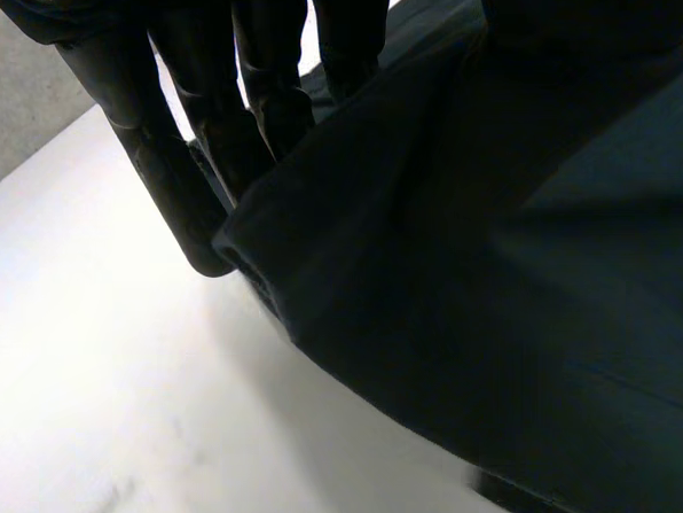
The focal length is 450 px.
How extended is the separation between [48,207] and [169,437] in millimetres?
377

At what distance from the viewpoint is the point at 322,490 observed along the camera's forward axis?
172 mm

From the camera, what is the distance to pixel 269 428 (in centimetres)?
19.8

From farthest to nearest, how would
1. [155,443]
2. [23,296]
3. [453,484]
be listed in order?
[23,296] > [155,443] > [453,484]

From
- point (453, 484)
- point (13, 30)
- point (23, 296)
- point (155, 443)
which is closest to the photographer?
point (453, 484)

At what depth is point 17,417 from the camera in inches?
10.59

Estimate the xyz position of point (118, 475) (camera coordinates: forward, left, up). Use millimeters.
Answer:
(211, 108, -106)

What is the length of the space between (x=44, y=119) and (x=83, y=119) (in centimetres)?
5.0

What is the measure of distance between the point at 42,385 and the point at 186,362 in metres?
0.11

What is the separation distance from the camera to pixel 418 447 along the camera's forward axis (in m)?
0.17

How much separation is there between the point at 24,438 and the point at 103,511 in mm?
91

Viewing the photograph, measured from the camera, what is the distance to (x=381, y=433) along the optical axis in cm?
17.9

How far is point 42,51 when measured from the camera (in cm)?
58.1

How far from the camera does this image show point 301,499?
17.3 cm

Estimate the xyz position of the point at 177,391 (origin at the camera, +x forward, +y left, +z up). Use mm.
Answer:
(233, 86, -71)

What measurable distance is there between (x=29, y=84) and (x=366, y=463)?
664mm

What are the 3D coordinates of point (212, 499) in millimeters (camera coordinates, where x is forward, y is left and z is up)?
(185, 54, -102)

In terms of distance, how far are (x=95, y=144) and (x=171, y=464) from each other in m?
0.47

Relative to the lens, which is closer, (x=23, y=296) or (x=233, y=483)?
(x=233, y=483)

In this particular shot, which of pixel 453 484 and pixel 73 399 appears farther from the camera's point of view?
pixel 73 399

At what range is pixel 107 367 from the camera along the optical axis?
10.50 inches

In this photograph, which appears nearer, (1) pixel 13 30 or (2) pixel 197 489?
(2) pixel 197 489

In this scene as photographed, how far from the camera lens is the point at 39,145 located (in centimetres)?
61.5
